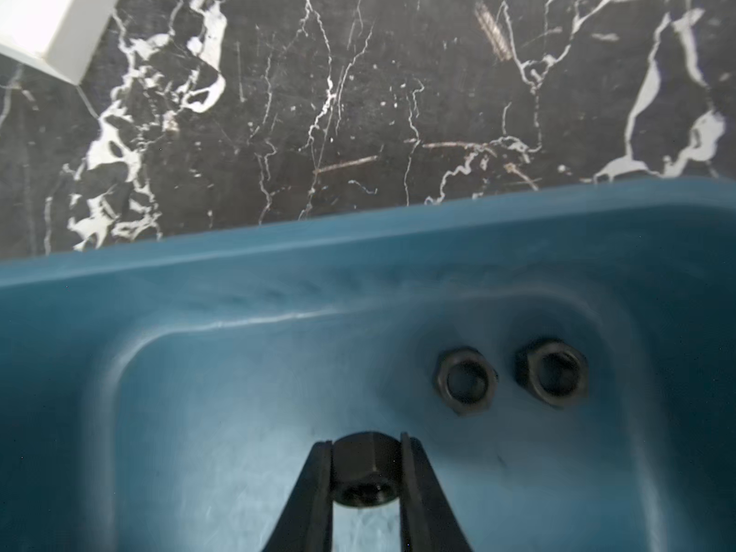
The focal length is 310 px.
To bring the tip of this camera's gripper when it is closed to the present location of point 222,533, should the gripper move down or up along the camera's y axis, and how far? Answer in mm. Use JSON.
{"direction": "down", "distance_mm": 45}

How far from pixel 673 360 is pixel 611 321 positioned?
2.0 centimetres

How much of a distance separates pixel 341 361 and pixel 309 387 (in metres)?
0.016

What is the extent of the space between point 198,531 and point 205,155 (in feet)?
0.491

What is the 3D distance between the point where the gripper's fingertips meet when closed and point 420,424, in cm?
3.4

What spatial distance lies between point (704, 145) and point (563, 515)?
14.9cm

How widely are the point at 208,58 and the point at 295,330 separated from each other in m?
0.128

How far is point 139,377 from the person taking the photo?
0.425 ft

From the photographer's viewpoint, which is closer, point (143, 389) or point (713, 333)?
point (713, 333)

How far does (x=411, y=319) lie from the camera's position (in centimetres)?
12.5

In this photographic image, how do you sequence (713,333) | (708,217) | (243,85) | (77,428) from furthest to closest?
(243,85)
(77,428)
(713,333)
(708,217)

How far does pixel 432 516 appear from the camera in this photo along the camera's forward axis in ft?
0.210

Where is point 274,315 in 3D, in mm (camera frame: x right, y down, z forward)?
(-39, 15, 127)

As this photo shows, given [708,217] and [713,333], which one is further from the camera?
[713,333]

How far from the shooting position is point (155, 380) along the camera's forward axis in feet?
0.424

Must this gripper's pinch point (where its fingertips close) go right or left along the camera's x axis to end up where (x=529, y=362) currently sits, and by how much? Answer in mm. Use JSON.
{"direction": "right", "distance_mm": 58}

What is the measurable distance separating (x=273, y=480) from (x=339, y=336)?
0.060 metres

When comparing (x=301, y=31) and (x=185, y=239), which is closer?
(x=185, y=239)

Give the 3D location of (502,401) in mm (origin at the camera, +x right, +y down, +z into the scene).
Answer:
(52, 46, 120)

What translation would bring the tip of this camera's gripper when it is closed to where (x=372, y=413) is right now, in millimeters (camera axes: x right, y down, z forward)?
(2, 0, 29)

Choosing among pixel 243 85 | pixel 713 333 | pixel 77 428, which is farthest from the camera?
pixel 243 85

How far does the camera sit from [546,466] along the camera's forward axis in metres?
0.117

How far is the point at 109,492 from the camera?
12.5 centimetres

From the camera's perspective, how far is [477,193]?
13.3 cm

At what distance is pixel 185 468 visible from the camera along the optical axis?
126 mm

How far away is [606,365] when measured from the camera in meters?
0.118

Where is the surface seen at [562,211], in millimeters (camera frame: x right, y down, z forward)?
(40, -12, 64)
